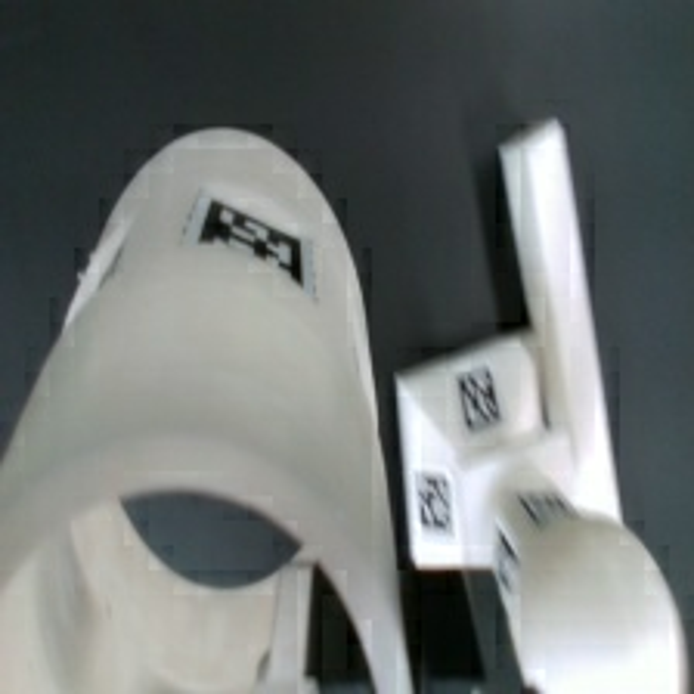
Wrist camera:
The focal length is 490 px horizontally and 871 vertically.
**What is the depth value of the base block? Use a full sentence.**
In camera coordinates, the base block has a depth of 28.6 cm.

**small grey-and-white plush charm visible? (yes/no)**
No

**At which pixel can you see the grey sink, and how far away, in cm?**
I can't find the grey sink in this picture.

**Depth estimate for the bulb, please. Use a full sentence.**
The camera sees the bulb at a depth of 18.1 cm.

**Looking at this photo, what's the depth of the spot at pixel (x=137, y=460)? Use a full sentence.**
The camera sees the spot at pixel (x=137, y=460) at a depth of 7.1 cm.

